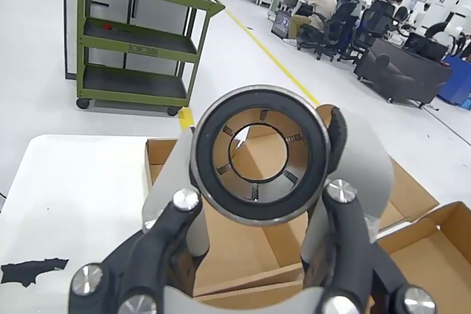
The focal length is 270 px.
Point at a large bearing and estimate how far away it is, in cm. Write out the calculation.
Position in the image: (261, 194)
Edge pixels: (248, 223), (272, 86)
Span in the image = √((272 − 248)² + (223 − 86)²) = 139 px
True span ≈ 5.3 cm
Distance = focal length × true span ÷ span in the image = 270 × 5.3 ÷ 139 = 10.3 cm
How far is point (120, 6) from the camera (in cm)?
155.6
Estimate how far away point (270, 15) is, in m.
4.689
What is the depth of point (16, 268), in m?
0.279
